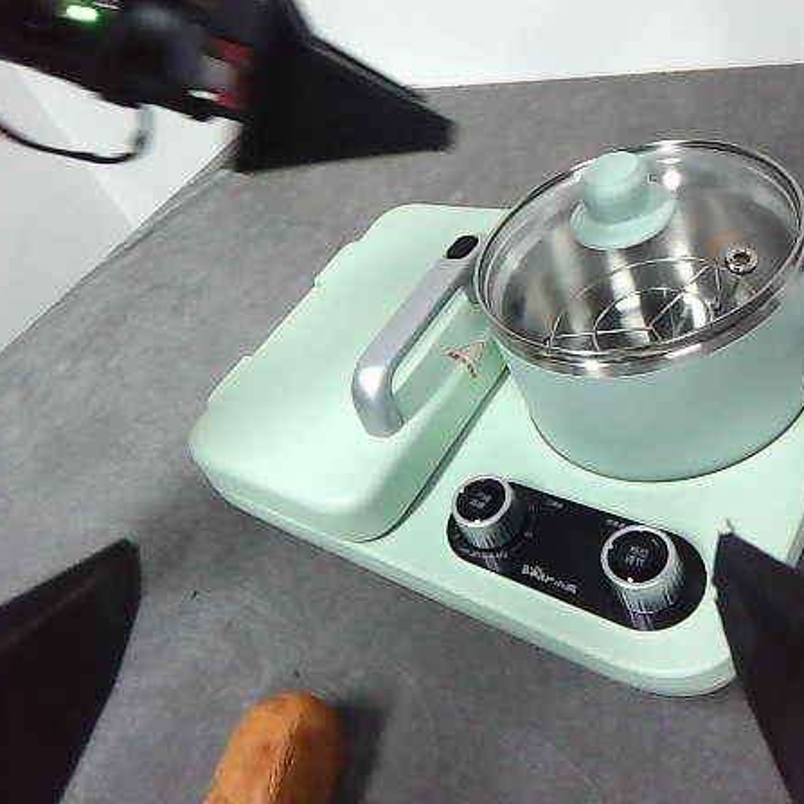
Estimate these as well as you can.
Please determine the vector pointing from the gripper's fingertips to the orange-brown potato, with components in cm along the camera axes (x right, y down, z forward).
(-7.4, 15.3, 26.4)
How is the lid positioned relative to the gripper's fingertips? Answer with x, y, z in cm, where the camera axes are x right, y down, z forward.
(9.9, -8.4, 26.2)
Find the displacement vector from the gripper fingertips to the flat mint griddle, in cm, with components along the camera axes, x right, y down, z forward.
(-6.3, -1.5, 37.0)
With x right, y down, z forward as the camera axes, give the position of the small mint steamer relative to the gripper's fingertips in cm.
(10.4, -1.9, 23.5)
